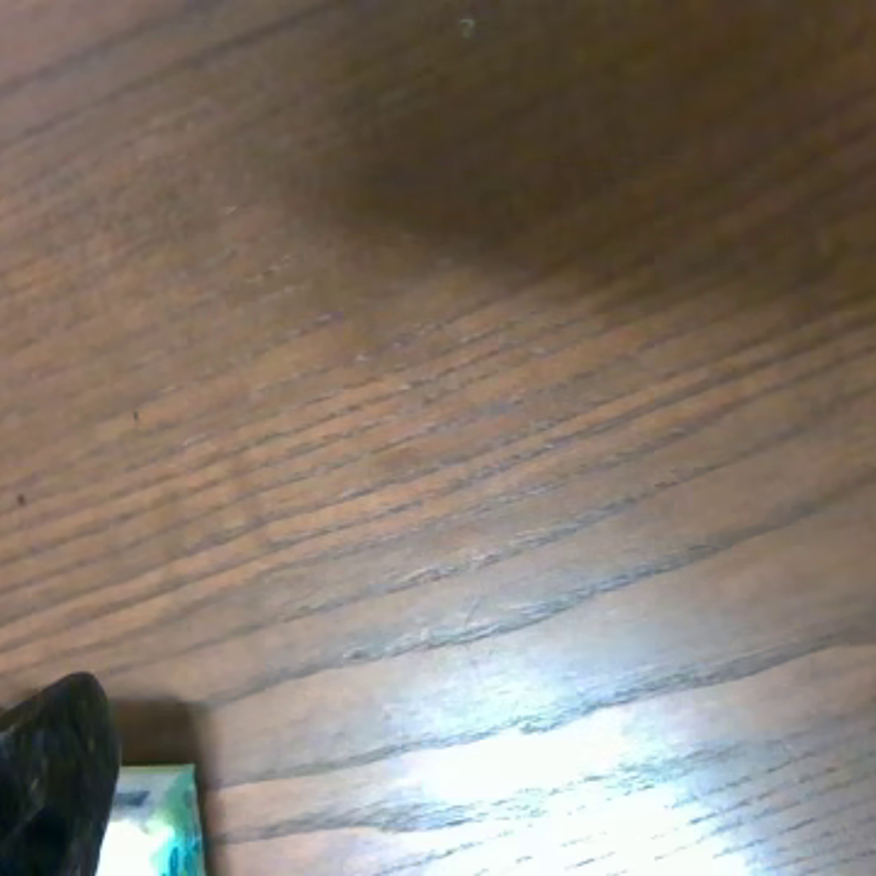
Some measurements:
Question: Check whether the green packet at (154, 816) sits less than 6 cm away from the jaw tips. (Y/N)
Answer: N

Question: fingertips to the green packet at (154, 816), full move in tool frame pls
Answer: 7.7 cm to the left, 8.2 cm down and 5.4 cm forward

